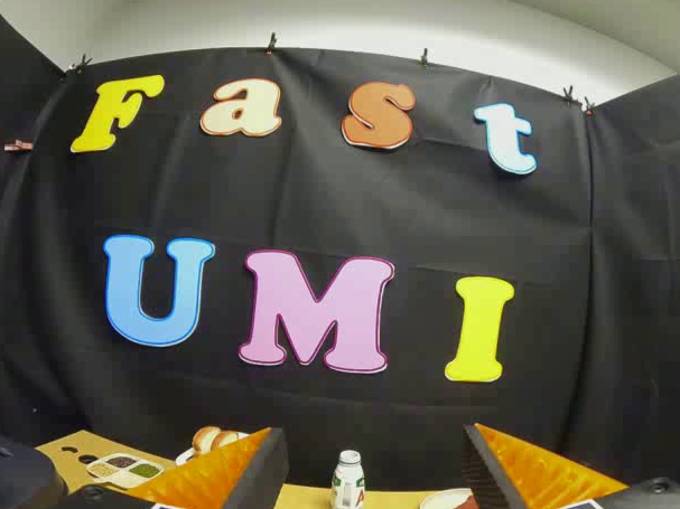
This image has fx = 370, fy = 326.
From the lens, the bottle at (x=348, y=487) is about 526 mm away.
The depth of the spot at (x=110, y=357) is 789 mm.
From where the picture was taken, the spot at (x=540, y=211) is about 945 mm away.
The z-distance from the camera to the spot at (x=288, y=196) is 923 mm.
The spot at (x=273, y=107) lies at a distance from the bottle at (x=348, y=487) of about 1086 mm.
